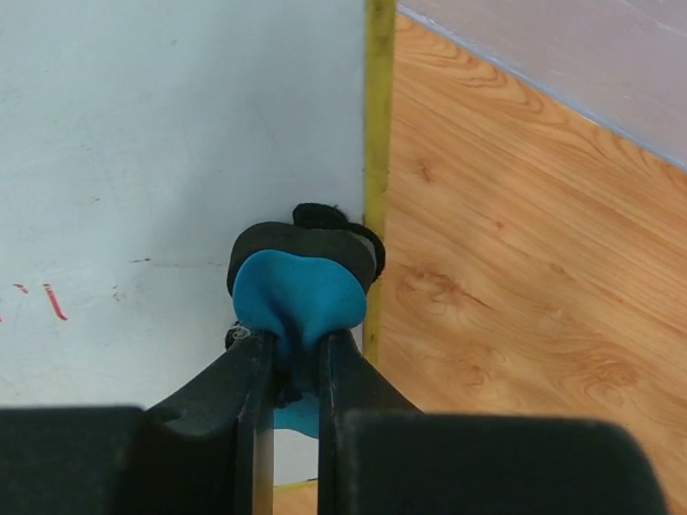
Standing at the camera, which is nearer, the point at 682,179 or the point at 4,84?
the point at 4,84

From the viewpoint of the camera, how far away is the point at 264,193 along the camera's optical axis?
120 mm

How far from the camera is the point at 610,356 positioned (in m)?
0.31

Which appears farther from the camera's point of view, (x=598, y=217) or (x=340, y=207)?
(x=598, y=217)

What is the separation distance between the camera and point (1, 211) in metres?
0.11

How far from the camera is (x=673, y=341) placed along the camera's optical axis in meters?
0.31

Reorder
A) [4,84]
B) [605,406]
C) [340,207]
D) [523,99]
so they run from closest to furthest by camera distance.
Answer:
[4,84]
[340,207]
[605,406]
[523,99]

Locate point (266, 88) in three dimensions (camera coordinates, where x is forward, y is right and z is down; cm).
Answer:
(10.3, -1.6, -3.5)

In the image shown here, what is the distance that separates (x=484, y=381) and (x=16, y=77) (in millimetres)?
274

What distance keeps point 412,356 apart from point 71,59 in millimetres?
244

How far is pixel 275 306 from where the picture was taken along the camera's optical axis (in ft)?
0.39

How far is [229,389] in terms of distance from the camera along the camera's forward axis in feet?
0.29

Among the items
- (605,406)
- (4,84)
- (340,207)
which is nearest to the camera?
(4,84)

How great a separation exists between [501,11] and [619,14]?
2.46 inches

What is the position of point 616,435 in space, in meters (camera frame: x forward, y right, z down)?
(0.036, 0.019, 0.013)

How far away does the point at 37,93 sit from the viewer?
93mm

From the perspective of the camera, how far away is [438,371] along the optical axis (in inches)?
11.64

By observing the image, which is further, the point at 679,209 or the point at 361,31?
the point at 679,209

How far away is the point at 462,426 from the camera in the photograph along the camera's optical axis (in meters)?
0.04

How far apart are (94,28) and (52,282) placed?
0.230 feet

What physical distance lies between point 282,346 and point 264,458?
0.03 meters

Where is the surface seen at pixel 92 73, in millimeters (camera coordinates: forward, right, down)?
(93, -48, -35)

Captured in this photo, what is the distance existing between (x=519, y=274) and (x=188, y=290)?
0.741 feet
